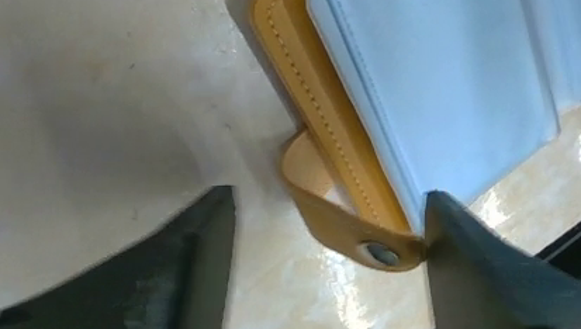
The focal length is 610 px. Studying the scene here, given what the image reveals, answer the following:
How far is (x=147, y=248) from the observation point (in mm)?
106

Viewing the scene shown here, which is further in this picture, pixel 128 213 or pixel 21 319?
pixel 128 213

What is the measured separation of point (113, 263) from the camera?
9.9 cm

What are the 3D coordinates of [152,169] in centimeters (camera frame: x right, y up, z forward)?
(-3.3, -0.1, 14.7)

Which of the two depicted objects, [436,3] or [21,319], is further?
[436,3]

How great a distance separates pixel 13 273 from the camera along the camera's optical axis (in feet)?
0.46

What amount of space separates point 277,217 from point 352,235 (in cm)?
3.0

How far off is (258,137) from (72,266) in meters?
0.05

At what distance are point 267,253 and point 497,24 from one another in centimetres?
9.3

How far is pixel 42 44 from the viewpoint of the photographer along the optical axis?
4.87 inches

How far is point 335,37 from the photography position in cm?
14.4

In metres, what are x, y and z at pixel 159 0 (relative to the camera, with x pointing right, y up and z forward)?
(-0.028, 0.036, 0.131)

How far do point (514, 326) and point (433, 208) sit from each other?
0.198 ft

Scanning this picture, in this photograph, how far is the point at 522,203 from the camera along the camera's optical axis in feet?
0.75

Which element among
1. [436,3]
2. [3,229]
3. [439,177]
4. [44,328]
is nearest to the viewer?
[44,328]

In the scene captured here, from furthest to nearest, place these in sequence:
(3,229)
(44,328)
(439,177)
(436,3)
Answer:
(439,177)
(436,3)
(3,229)
(44,328)

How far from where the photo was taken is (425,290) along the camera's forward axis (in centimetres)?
21.9

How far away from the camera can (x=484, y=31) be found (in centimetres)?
16.9

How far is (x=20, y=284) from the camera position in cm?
14.3

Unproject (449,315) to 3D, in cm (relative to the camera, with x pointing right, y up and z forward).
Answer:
(3.2, -3.0, 12.1)

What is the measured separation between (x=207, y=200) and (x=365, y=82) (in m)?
0.05

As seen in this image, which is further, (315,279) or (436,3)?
(315,279)
